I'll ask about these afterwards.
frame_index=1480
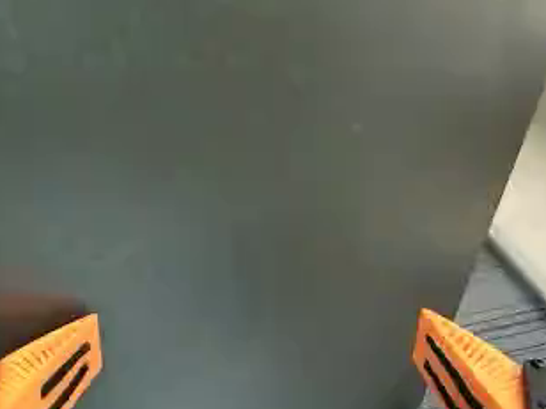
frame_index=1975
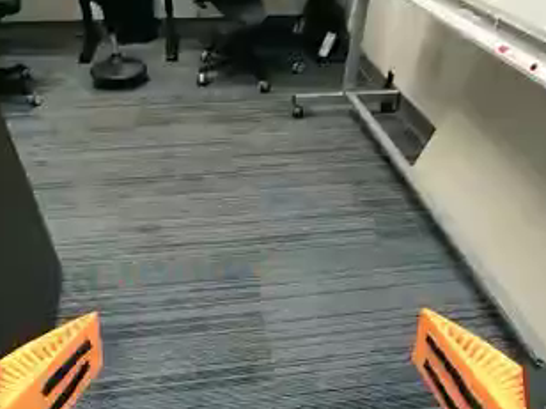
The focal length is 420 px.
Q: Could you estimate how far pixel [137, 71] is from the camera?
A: ~2.427 metres
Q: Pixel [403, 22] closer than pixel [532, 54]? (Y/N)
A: N
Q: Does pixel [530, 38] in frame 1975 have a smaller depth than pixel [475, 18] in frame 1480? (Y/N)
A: N
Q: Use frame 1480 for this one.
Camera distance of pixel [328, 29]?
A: ~0.219 metres
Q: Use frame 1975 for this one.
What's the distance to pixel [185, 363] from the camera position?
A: ~1.094 metres
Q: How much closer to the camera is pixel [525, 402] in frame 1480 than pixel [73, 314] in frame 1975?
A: 1.071 metres
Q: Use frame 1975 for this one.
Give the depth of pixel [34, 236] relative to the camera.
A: ~1.075 metres
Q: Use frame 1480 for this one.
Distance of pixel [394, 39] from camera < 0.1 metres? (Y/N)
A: N
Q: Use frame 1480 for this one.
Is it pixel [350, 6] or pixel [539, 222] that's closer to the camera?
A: Pixel [350, 6]
